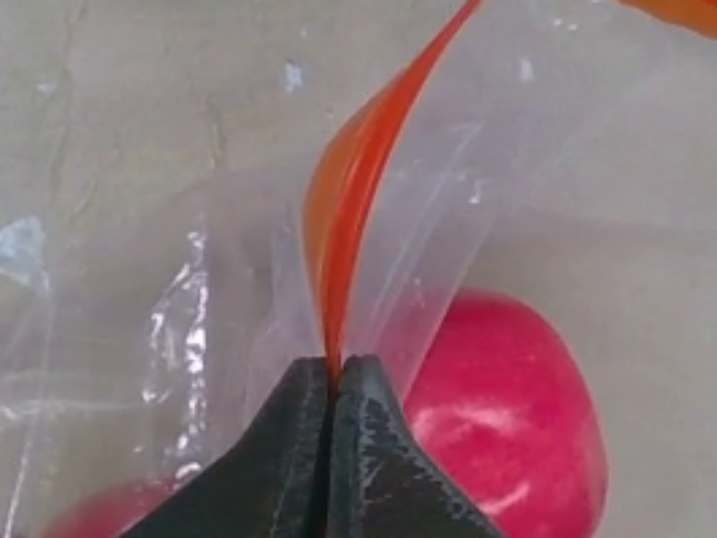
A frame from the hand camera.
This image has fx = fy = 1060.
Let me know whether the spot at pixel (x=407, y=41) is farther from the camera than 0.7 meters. no
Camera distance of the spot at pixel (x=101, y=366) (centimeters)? 26.7 centimeters
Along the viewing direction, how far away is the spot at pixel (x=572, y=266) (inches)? 12.2 inches
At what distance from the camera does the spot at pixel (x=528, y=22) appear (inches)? 12.2 inches
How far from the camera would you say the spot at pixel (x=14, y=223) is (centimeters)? 26.2 centimeters
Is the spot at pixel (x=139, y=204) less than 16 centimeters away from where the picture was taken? no
